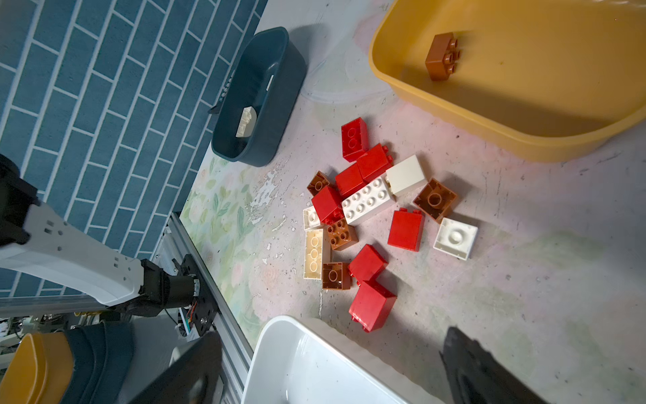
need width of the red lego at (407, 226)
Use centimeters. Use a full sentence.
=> For the red lego at (407, 226), the width is 3.3 cm.
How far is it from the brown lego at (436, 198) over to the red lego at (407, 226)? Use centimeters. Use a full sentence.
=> The segment joining the brown lego at (436, 198) and the red lego at (407, 226) has a length of 4.1 cm.
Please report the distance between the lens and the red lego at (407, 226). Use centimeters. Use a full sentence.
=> Judging by eye, the red lego at (407, 226) is 25.4 cm from the camera.
